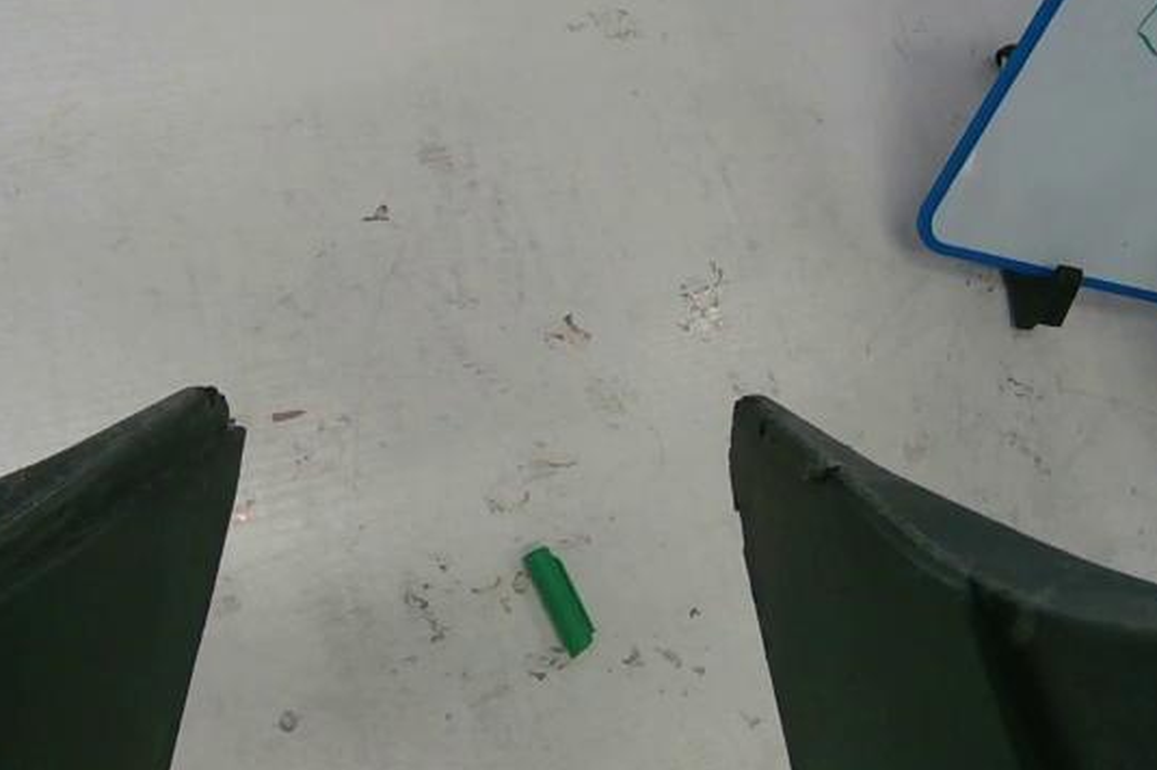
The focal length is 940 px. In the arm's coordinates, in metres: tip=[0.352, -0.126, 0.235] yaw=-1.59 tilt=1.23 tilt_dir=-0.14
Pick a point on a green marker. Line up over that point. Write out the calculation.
Green marker: at (543, 563)
Spot straight below the gripper: (313, 530)
Error right in the image ≈ 0.090 m
Error up in the image ≈ -0.009 m
Image right, in the arm's axes = (cos(yaw), sin(yaw)) = (cos(-1.59), sin(-1.59)) = (-0.019, -1.000)
Image up, in the arm's axes = (-sin(yaw), cos(yaw)) = (1.000, -0.019)
Move = error right × image right + error up × image up = 0.090 × (-0.019, -1.000) + (-0.009) × (1.000, -0.019) = (-0.011, -0.090) m
New position = tip + move = (0.352, -0.126) + (-0.011, -0.090) = (0.341, -0.216) m
Distance to move = √((-0.011)² + (-0.090)²) = 0.091 m
Lined up to begin with (within 0.02 m)? 0.091 ≥ 0.02, so no
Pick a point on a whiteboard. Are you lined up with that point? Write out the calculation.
Whiteboard: at (1136, 174)
Spot straight below the gripper: (313, 530)
Error right in the image ≈ 0.359 m
Error up in the image ≈ 0.169 m
Image right, in the arm's axes = (cos(yaw), sin(yaw)) = (cos(-1.59), sin(-1.59)) = (-0.019, -1.000)
Image up, in the arm's axes = (-sin(yaw), cos(yaw)) = (1.000, -0.019)
Move = error right × image right + error up × image up = 0.359 × (-0.019, -1.000) + 0.169 × (1.000, -0.019) = (0.162, -0.362) m
New position = tip + move = (0.352, -0.126) + (0.162, -0.362) = (0.514, -0.488) m
Distance to move = √(0.162² + (-0.362)²) = 0.397 m
Lined up (within 0.02 m)? 0.397 ≥ 0.02, so no
